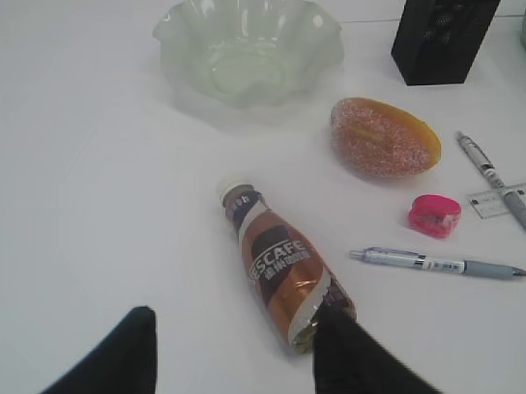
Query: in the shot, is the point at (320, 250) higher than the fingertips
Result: Yes
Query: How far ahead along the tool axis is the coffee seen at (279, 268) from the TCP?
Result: Around 21.2 centimeters
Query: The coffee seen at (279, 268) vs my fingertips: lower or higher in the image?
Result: Higher
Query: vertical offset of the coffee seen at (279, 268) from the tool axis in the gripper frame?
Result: 9.0 centimeters down
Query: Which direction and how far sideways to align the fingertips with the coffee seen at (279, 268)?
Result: 3.6 centimeters right
